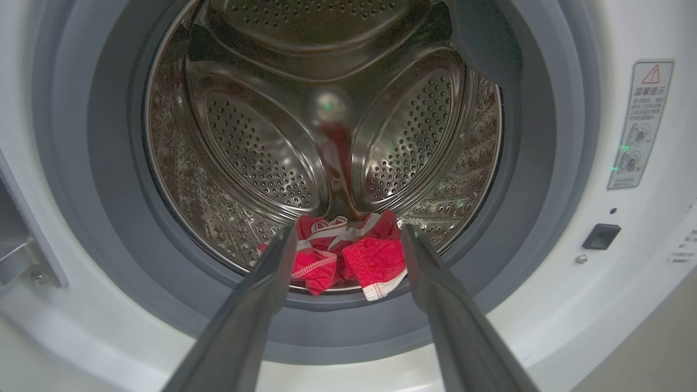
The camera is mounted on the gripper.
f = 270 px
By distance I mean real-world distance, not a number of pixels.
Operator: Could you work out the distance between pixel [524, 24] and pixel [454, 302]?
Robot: 14.0 centimeters.
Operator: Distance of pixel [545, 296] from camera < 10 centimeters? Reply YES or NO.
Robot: NO.
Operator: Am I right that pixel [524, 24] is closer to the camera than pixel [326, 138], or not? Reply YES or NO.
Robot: YES.
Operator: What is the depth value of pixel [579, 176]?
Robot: 16.5 centimeters.
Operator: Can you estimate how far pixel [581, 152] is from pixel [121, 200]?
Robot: 29.7 centimeters.
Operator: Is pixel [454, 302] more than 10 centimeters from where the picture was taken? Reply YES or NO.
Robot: NO.
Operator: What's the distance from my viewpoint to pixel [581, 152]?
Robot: 15.6 centimeters.
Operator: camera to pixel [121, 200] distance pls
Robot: 17.4 centimeters.
